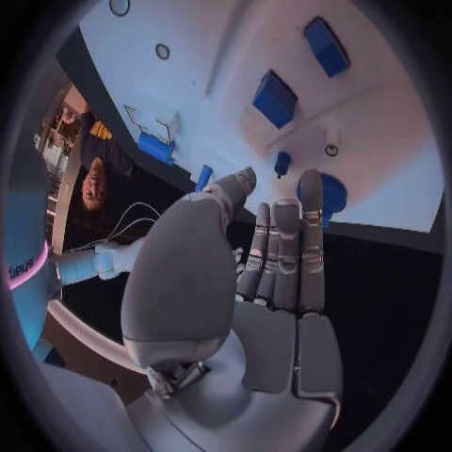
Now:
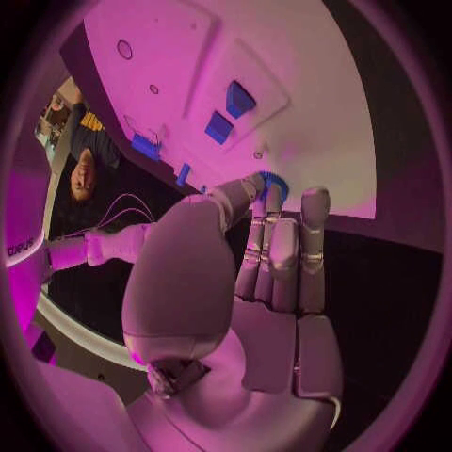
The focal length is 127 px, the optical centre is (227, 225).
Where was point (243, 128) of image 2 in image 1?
[314, 105]
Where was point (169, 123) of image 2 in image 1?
[185, 110]
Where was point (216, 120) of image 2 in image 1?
[274, 85]
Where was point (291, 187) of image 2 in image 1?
[350, 197]
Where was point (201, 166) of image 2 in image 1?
[226, 168]
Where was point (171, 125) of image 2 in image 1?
[188, 112]
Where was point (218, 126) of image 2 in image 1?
[280, 95]
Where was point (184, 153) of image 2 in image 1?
[204, 152]
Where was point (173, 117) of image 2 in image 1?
[191, 97]
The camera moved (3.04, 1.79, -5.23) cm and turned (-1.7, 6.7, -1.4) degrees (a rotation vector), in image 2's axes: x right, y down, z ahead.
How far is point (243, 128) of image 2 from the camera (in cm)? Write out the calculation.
Same point in image 1: (314, 105)
Lens distortion: too large to triangulate
Estimated depth ≈ 10.6 cm
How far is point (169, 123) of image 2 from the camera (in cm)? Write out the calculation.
Same point in image 1: (185, 110)
Lens distortion: too large to triangulate
Estimated depth ≈ 15.2 cm
